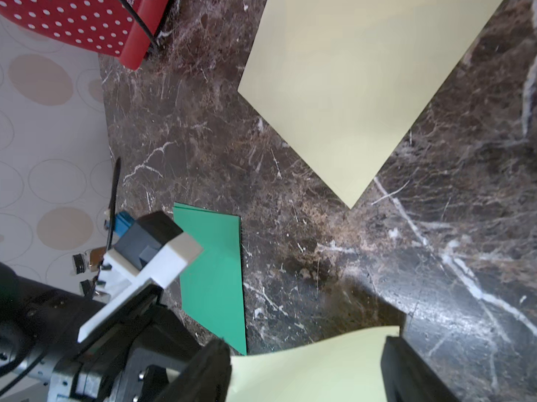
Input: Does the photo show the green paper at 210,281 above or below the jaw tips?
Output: The green paper at 210,281 appears above the jaw tips in the photo.
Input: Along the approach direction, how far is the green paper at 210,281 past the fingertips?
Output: 24.0cm more.
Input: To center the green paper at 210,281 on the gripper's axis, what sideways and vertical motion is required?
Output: The gripper should go 15.4cm to the left and 18.1cm down.
